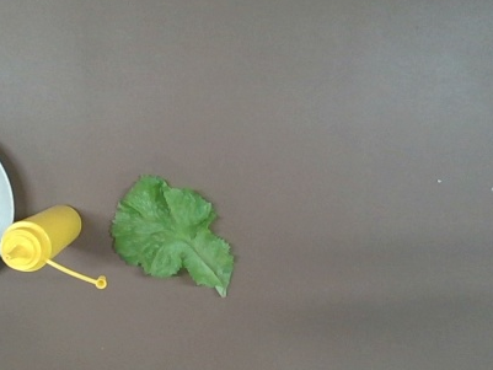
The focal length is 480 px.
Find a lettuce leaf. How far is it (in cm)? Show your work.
Location: (162, 235)
Endpoints: (116, 215), (229, 247)
Apparent span = √((229 − 116)² + (247 − 215)²) = 117 px
Actual span ≈ 14.0 cm
Distance = focal length × actual span / apparent span = 480 × 14.0 / 117 = 57.4 cm
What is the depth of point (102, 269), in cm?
58.6
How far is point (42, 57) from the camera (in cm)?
53.7
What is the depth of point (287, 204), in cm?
56.6
